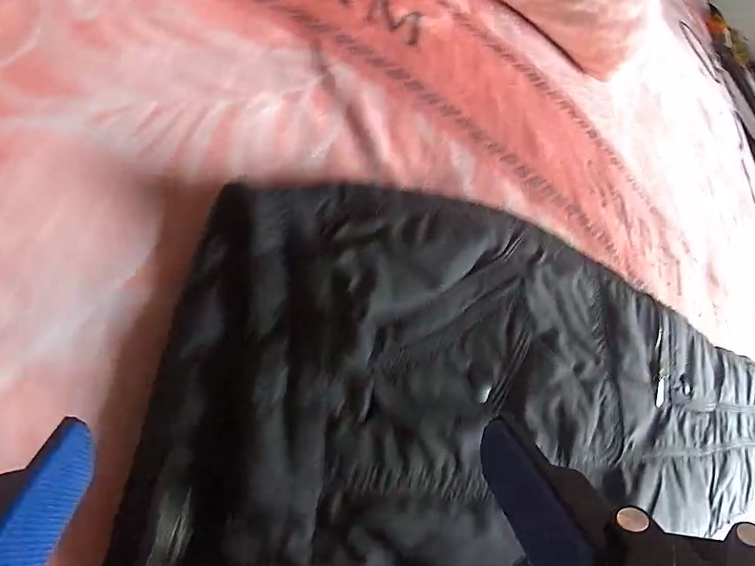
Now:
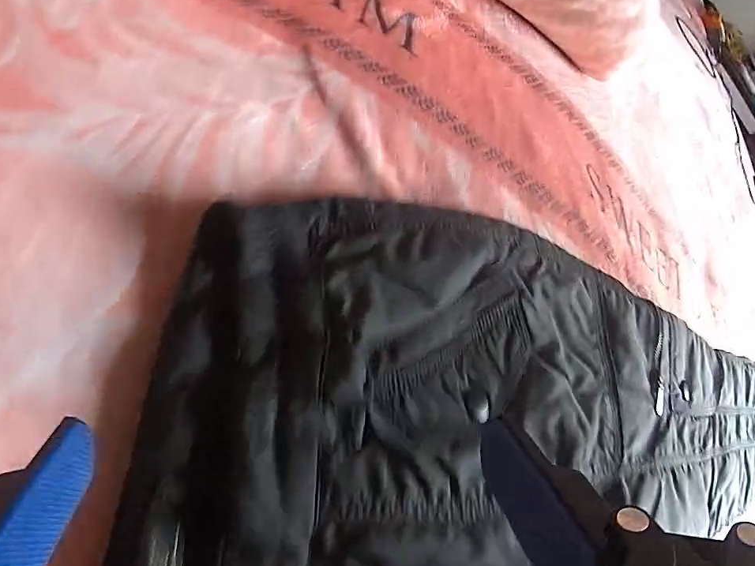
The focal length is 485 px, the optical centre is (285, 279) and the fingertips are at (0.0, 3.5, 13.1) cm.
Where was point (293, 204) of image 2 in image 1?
[303, 188]
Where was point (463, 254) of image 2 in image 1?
[466, 240]
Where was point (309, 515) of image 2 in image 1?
[316, 484]
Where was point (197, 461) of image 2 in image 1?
[207, 437]
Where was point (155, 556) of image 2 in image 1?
[164, 525]
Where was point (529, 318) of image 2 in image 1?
[530, 305]
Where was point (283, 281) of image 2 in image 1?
[293, 258]
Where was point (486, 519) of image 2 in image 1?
[488, 498]
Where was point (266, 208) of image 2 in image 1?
[277, 192]
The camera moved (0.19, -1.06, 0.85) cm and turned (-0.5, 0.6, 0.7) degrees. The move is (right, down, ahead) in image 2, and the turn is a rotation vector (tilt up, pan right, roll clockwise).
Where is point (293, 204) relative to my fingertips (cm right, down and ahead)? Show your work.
In image 1: (303, 188)
Lens distortion: small
Corrected for the turn = (303, 188) rotated by (0.5, -0.6, -0.7) degrees = (297, 183)
Parallax in y = 183 - 204 = -21 px
Pixels from centre = 183 - 279 = -96 px
Depth = (focal length × move down - pixels from centre × move ahead) / parallax = (485 × (-1.06) - (-96) × 0.85) / (-21) = (-514.1 - (-81.6)) / (-21) = -432.5 / (-21) = 20.6 cm
Right of the camera = (x - centre x) × depth / focal length = (293 - 285) × 20.6 / 485 = 0.3 cm
Down from the camera = (y - centre y) × depth / focal length = (204 - 279) × 20.6 / 485 = -3.2 cm
Offset = (right, down, depth) - fingertips = (0.3, -3.2, 20.6) - (0.0, 3.5, 13.1) = (0.3, -6.7, 7.5) cm
Is that point where the fingertips would close? no
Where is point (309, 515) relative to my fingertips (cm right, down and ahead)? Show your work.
In image 1: (316, 484)
Lens distortion: too large to triangulate
Depth ≈ 16.2 cm
Right of the camera ≈ 0.9 cm
Down from the camera ≈ 8.6 cm
Offset = (right, down, depth) - fingertips = (0.9, 8.6, 16.2) - (0.0, 3.5, 13.1) = (0.9, 5.1, 3.1) cm
Is that point where the fingertips would close? no
